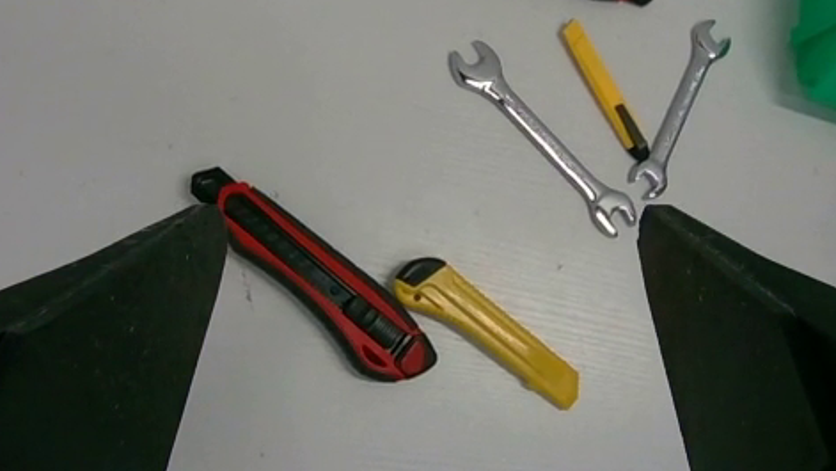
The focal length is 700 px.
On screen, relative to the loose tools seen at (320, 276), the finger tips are higher.
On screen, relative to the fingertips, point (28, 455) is lower.
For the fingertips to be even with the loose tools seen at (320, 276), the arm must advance 3.6 inches.
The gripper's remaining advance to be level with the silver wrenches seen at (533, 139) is 7.7 inches.
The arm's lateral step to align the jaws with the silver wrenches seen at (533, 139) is 2.1 inches right.
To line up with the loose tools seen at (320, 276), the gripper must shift left.
